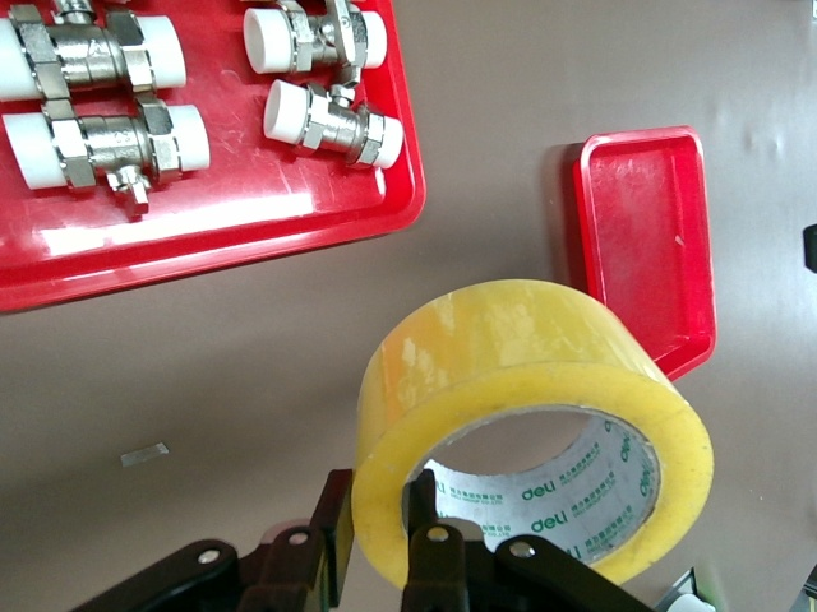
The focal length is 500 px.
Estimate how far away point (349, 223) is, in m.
0.411
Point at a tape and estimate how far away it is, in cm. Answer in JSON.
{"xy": [501, 349], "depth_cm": 13.5}
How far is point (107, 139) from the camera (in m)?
0.292
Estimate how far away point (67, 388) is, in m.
0.322
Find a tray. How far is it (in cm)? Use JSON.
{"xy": [264, 203], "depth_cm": 38.7}
